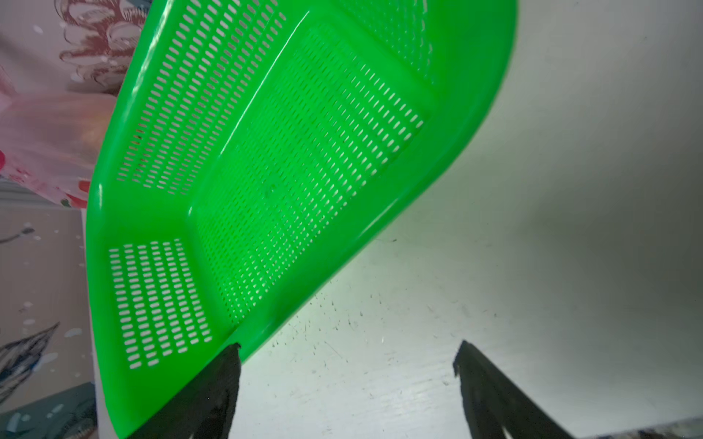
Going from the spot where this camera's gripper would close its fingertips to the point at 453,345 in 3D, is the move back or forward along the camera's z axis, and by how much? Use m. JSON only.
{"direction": "forward", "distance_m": 0.066}

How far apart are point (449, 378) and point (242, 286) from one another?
0.705 ft

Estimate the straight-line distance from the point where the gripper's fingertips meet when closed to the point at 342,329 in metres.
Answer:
0.12

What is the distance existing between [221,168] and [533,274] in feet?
1.06

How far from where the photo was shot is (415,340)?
0.17 m

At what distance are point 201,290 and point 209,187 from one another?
120 millimetres

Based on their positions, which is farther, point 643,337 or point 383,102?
point 383,102

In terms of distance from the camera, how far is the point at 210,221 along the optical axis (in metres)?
0.31

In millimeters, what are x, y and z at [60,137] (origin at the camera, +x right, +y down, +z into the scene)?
(-452, -114, 384)

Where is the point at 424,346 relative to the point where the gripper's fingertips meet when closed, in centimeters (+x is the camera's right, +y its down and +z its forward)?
(5.2, 3.4, 7.5)

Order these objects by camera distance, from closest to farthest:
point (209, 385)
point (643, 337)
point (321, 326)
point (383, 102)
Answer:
point (209, 385), point (643, 337), point (383, 102), point (321, 326)

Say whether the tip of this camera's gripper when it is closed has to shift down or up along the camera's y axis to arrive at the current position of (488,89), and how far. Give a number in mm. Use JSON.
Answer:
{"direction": "up", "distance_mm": 87}

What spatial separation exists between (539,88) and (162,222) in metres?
0.40

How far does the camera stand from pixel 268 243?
0.25 m

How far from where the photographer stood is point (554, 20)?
14.2cm

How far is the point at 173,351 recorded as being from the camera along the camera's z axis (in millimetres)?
248

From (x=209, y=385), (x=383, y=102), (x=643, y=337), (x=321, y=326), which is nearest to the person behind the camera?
(x=209, y=385)

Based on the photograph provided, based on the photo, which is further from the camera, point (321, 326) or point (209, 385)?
point (321, 326)

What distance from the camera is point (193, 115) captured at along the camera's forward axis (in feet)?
0.87

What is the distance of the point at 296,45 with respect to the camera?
250 millimetres

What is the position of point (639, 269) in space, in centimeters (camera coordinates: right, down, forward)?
(14.0, 2.4, 11.9)

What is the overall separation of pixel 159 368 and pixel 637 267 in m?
0.36

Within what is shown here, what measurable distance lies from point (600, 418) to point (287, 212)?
241 mm

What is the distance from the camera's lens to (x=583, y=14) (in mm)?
136

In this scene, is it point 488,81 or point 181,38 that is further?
point 181,38

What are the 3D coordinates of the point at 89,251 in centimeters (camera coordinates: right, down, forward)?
(-28.2, 3.6, 26.6)

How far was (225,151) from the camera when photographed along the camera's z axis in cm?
29.9
